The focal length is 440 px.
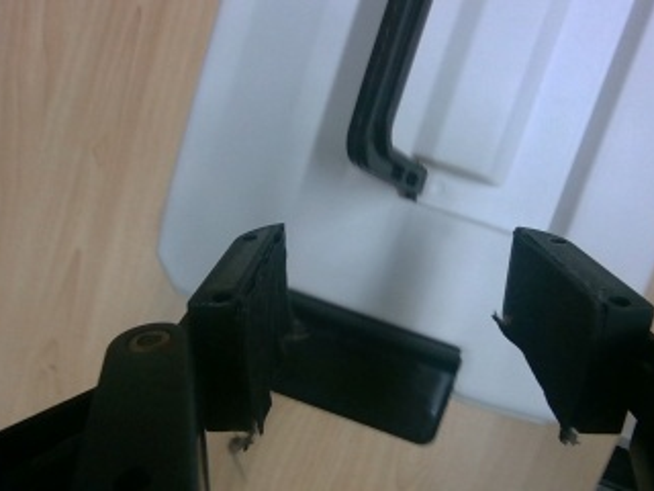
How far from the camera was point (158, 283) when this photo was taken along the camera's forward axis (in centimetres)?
33.1

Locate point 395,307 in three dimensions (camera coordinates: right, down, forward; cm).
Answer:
(2.6, 2.3, 16.3)

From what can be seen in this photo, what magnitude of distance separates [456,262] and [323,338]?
0.056m

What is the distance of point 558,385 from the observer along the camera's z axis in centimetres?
8.0

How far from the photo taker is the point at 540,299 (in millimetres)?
88

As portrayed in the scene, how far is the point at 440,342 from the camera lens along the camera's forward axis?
0.157 metres

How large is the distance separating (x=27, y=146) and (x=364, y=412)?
0.326m

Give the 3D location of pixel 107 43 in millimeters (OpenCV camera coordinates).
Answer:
(-154, -142, 321)

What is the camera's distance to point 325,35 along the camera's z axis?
0.167 metres

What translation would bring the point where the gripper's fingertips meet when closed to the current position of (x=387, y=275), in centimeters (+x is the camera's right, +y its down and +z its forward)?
(0.5, 0.5, 5.3)

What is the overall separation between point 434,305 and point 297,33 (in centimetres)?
11.5

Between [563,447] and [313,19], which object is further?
[563,447]

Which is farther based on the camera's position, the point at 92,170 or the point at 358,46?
the point at 92,170

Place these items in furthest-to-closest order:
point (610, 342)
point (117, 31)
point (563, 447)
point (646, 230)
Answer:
point (117, 31), point (563, 447), point (646, 230), point (610, 342)

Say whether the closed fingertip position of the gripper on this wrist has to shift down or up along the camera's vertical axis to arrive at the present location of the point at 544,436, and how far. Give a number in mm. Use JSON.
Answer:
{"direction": "down", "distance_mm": 126}

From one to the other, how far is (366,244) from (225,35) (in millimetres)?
97

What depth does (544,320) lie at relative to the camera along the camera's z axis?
0.284 ft

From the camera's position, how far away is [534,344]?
0.295ft

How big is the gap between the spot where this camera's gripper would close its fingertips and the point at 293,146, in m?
0.081

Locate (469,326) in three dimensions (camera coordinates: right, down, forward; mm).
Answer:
(52, 30, 160)

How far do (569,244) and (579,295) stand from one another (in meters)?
0.019

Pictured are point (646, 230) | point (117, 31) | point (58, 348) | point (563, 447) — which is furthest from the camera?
point (58, 348)

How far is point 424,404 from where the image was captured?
14.6 cm

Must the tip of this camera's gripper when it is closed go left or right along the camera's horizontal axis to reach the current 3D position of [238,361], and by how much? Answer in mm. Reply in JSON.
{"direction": "left", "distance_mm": 33}

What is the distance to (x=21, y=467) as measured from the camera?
0.209 ft

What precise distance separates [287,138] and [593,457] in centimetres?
29.7

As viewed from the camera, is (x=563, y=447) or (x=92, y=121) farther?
(x=92, y=121)
